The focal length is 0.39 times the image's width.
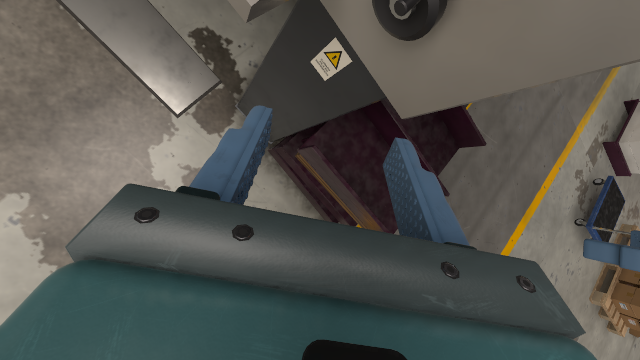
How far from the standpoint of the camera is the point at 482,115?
7.692ft

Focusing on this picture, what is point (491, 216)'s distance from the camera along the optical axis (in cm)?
244.5

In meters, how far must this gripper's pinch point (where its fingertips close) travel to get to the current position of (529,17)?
0.273

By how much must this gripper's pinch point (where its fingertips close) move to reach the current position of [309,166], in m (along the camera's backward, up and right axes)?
(-1.057, 0.038, -0.054)

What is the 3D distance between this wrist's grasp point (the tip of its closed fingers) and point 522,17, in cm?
27.3

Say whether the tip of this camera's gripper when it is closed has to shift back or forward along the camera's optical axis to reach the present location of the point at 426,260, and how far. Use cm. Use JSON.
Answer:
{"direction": "back", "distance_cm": 8.5}

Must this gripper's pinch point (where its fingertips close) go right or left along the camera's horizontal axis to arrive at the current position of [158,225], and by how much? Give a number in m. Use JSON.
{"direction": "left", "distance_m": 0.041}

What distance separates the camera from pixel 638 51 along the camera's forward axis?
0.762ft

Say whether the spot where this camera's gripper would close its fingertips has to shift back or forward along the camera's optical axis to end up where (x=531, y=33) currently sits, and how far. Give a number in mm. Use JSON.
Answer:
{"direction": "forward", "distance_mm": 124}

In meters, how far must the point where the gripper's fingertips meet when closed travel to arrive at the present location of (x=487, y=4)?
0.271

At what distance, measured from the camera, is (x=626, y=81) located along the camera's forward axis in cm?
348.1

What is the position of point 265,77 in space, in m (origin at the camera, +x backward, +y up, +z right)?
(-0.947, 0.365, -0.194)

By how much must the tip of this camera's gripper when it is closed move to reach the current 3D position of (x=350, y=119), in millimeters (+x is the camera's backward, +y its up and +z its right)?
(-1036, 247, 130)

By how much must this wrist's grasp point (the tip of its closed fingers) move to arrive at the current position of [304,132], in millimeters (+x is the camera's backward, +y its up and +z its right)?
(-1227, 223, -87)

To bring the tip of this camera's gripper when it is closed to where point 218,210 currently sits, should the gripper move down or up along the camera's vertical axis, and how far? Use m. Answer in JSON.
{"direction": "down", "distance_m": 0.031}

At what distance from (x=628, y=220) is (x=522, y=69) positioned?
527.5 cm

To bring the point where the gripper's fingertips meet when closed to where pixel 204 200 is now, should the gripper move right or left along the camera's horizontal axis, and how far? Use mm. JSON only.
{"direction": "left", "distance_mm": 34}

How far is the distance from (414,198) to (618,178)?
16.868 feet

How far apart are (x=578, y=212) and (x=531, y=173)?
3.491 ft

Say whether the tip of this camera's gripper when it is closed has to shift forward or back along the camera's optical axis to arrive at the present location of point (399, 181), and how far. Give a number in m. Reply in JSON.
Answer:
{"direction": "back", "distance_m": 0.022}
